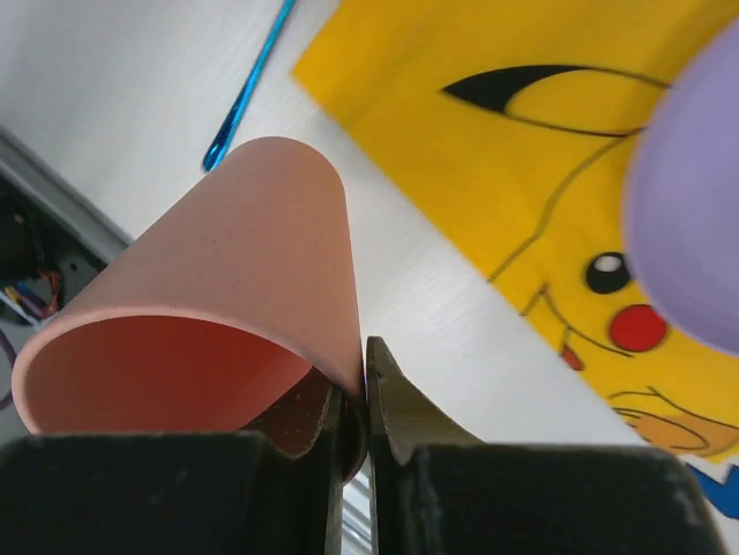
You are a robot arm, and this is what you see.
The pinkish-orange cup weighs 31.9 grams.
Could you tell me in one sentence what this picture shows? A dark gripper holds a pinkish-orange cup above a white surface, with a yellow Pikachu cloth, a round light purple object and a shiny blue utensil handle nearby.
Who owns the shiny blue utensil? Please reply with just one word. Unknown
depth check: point (58, 327) beyond point (560, 402)? No.
So which is further, the cup near (231, 289) or point (671, 69)? Answer in a sentence. Point (671, 69) is further.
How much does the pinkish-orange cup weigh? The pinkish-orange cup weighs 31.9 grams.
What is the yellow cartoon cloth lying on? The yellow cloth is lying on a white surface.
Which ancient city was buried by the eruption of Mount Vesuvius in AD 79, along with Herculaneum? Pompeii
Compute the norm of the vector from the cup near (231, 289) to point (179, 73). Tell me briefly. About 24.8 centimetres, straight-line.
